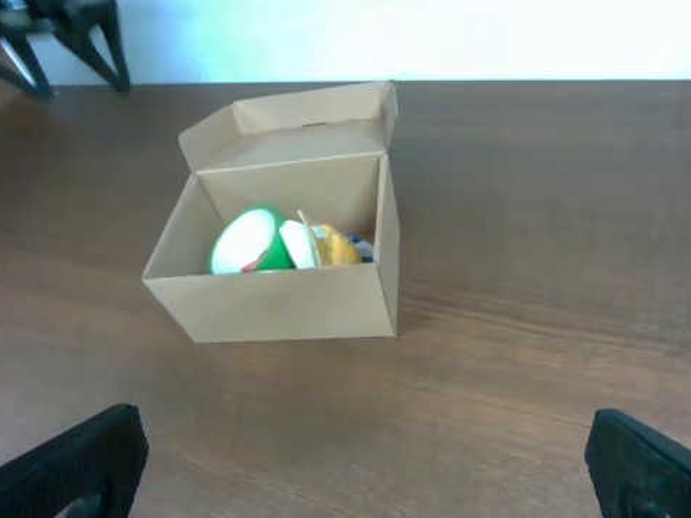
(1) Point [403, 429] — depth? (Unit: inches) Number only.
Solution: 13.9
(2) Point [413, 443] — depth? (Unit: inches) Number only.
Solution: 13.5
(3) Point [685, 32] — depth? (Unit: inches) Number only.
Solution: 21.2
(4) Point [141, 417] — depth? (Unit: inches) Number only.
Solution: 16.1
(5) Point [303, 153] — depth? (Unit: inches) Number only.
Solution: 18.3
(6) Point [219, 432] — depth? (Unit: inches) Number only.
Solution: 15.1
